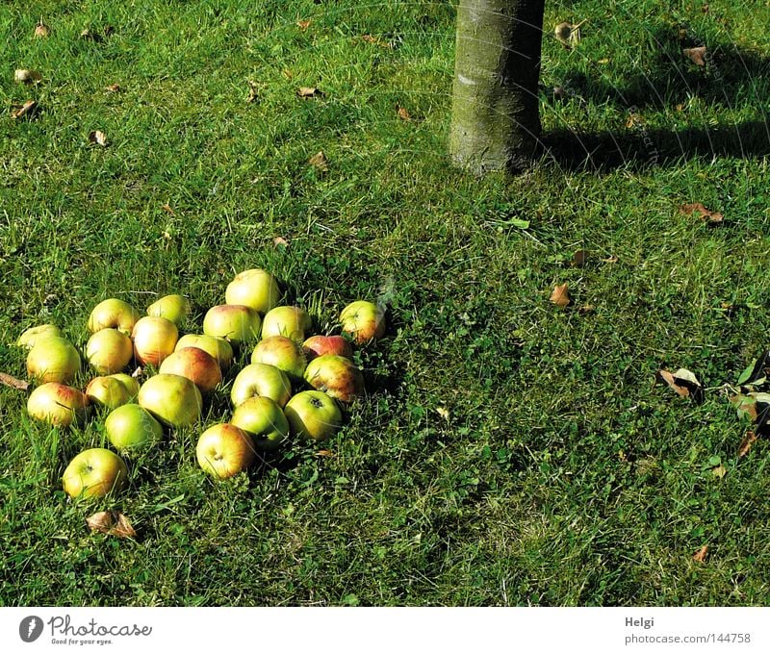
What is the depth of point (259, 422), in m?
3.21
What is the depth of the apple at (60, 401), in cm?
327.9
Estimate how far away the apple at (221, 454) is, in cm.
314.6
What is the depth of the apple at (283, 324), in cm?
363.5
